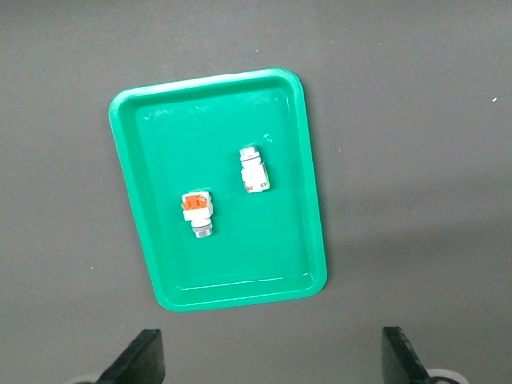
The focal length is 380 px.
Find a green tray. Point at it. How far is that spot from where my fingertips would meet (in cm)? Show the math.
Where the fingertips would meet: at (274, 352), depth ≈ 16.4 cm
Green tray: at (140, 109), depth ≈ 52.0 cm
Forward = object depth - fingertip depth = 52.0 - 16.4 = 35.6 cm
Right of the fingertips ≈ -20.9 cm
Down from the fingertips ≈ -20.4 cm
Straight-line distance = √(forward² + right² + down²) = √(35.6² + (-20.9)² + (-20.4)²) = 46.0 cm
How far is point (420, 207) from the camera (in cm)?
56.3
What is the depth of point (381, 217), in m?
0.567
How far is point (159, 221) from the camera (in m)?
0.563
